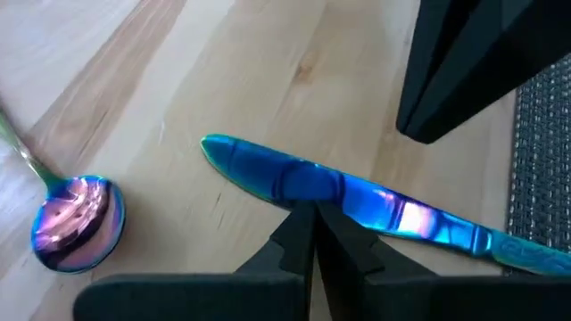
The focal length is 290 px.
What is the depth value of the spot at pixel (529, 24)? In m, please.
approximately 0.062 m
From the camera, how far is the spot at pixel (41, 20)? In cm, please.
approximately 13.6 cm
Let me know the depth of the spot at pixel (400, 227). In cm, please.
approximately 10.2 cm
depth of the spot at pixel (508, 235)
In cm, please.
approximately 10.1 cm
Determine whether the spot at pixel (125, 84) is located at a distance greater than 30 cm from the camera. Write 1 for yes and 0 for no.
0
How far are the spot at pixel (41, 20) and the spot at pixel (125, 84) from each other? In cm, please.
approximately 5.8 cm
